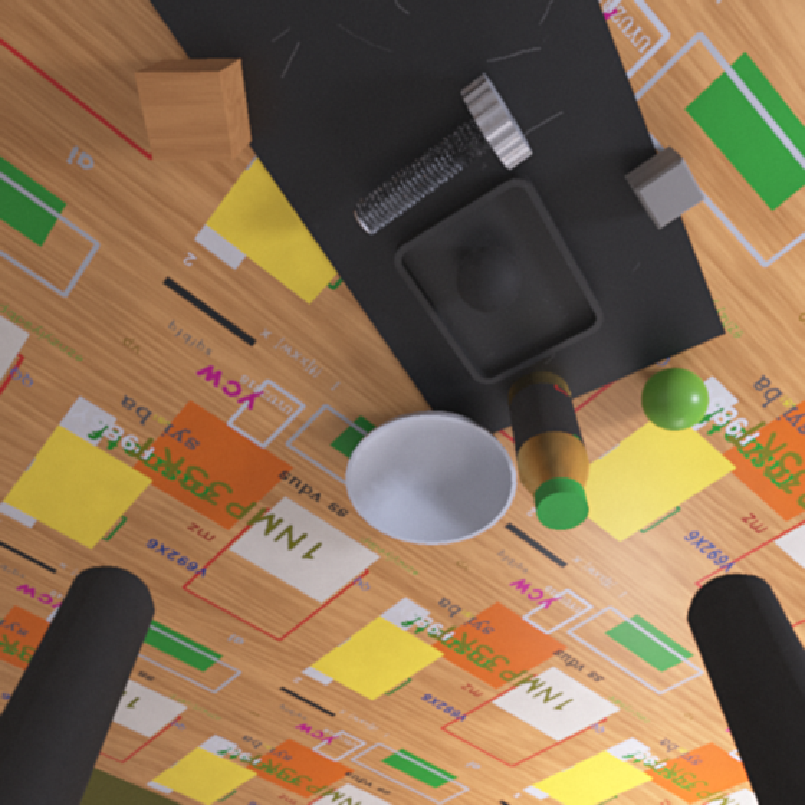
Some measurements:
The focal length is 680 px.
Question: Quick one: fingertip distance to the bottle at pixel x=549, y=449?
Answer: 30.5 centimeters.

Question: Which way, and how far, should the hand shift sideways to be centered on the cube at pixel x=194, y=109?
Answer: 11.6 centimeters to the left.

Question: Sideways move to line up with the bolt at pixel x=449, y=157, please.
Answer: 1.5 centimeters to the right.

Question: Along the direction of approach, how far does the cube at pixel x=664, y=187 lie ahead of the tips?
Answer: 30.2 centimeters.

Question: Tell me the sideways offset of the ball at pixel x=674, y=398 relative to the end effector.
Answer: 16.6 centimeters to the right.

